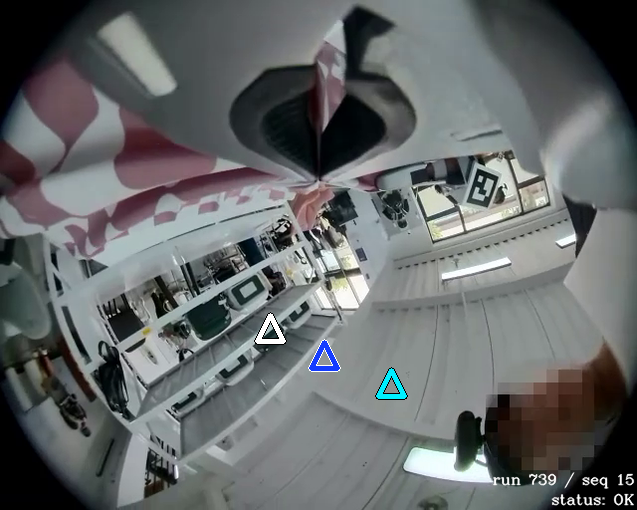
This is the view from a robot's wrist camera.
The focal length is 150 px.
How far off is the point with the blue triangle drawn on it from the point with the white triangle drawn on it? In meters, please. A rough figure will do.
It's about 1.5m.
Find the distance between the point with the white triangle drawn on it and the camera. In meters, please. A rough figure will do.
I'd say 1.0m.
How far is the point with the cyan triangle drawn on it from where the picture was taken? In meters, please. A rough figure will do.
About 1.4m from the camera.
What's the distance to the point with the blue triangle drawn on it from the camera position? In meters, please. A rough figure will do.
Somewhere near 2.0m.
